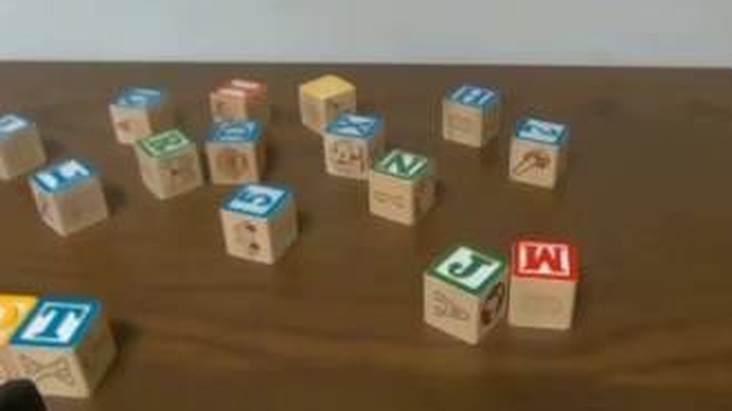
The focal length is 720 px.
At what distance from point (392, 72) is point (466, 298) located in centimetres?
31.4

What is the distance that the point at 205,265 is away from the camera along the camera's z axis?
39.9 cm

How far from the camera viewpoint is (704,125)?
0.501 m

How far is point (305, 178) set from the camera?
18.39 inches

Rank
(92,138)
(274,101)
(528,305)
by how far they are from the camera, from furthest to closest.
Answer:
(274,101), (92,138), (528,305)

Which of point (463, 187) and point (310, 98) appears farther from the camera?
point (310, 98)

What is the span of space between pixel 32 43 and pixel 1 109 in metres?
0.103

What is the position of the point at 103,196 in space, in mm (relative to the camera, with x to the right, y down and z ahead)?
(-163, -6, 460)

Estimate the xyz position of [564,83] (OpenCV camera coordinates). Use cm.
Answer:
(15.9, -9.8, 56.7)

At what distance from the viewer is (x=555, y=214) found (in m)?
0.420

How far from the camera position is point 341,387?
321 millimetres

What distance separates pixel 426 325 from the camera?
13.75 inches

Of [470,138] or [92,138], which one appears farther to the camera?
[92,138]

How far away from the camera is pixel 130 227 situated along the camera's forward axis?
43.1 centimetres

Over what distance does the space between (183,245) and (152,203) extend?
0.055m

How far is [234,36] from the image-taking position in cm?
62.1

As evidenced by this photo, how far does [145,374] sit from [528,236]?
0.695 feet

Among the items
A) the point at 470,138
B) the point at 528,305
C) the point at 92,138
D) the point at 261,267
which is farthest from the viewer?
the point at 92,138

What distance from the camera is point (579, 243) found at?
39.6 cm

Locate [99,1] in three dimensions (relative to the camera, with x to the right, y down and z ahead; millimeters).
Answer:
(-227, -175, 620)

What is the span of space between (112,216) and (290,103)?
0.565 feet

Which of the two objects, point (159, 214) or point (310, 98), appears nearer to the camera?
point (159, 214)

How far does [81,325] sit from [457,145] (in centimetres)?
27.2
